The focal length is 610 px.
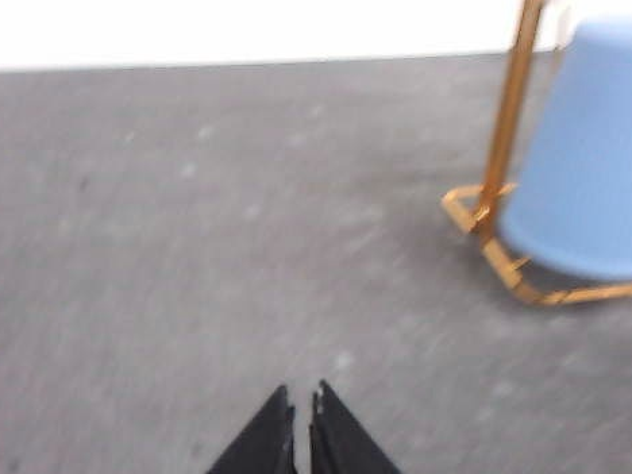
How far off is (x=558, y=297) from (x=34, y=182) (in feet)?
1.20

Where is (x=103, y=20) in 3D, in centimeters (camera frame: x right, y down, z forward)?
(-22.4, -22.8, 65.3)

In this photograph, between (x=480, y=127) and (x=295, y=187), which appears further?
(x=480, y=127)

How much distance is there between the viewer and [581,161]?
11.38 inches

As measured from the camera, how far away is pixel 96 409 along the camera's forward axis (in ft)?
0.90

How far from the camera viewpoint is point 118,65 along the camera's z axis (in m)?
0.68

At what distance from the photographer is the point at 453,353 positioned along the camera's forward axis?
0.31m

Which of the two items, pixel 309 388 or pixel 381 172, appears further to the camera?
pixel 381 172

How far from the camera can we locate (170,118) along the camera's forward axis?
1.843 feet

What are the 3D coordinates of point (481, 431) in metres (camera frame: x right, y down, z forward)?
(0.073, 0.086, 0.272)

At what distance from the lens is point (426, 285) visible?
1.187 feet

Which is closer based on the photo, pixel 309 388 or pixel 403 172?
pixel 309 388

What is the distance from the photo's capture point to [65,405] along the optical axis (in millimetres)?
276

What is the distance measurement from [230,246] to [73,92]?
0.33 m

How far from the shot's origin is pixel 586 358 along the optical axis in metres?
0.31

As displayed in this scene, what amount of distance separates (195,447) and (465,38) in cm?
62.8

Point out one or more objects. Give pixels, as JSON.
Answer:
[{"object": "rack", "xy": [515, 110]}]

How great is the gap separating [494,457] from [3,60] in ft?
2.08
